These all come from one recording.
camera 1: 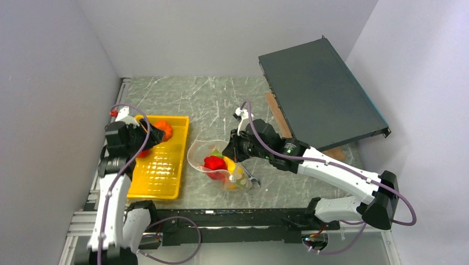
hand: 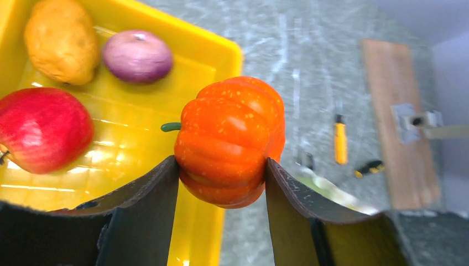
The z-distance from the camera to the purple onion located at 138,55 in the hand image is 25.6 centimetres.
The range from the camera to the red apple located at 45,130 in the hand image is 19.9 centimetres.
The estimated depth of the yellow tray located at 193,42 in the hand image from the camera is 30.9 centimetres.
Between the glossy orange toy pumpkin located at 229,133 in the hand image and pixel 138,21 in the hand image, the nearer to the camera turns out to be the glossy orange toy pumpkin located at 229,133 in the hand image.
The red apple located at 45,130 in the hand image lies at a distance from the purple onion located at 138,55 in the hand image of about 11.4 centimetres.
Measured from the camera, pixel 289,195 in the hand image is 8.8 centimetres away.
